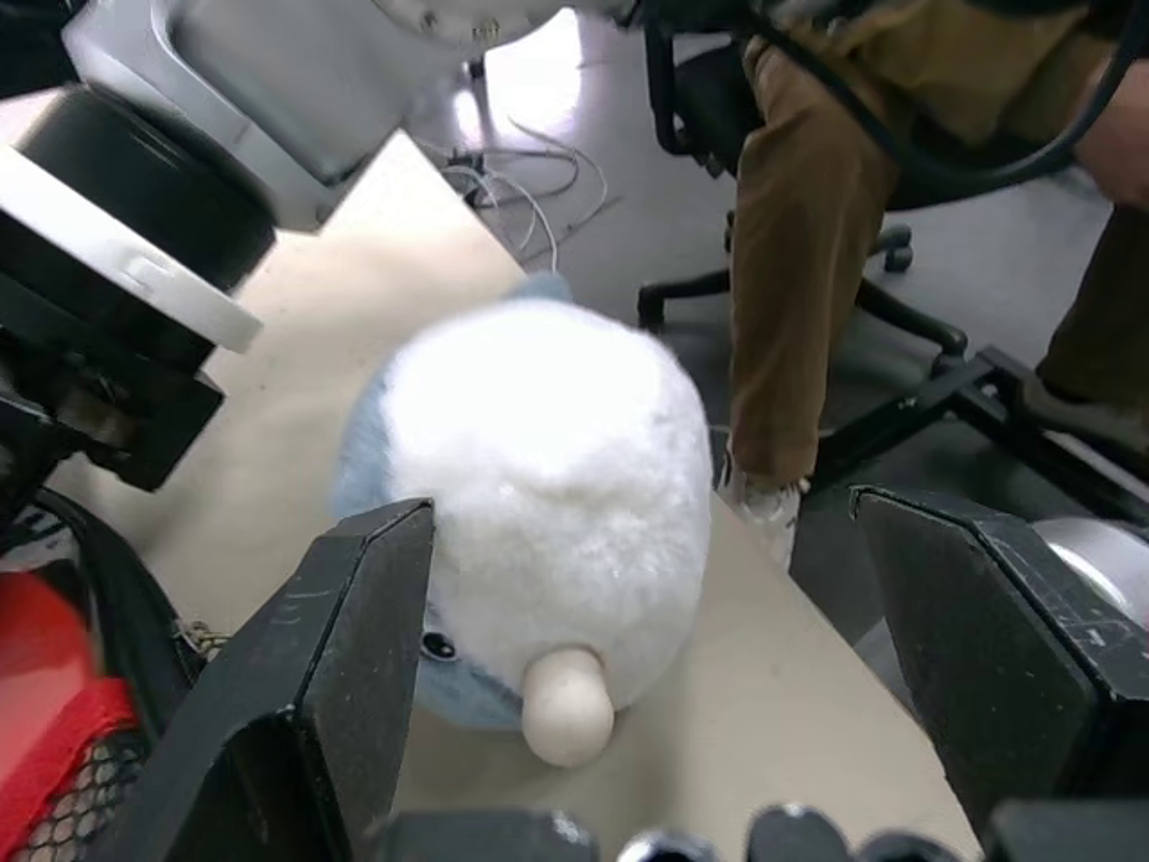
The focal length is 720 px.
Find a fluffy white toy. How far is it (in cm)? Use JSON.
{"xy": [541, 503], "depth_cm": 11.3}
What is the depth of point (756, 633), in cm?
17.4
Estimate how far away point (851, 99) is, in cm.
23.6
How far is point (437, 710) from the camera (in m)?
0.134
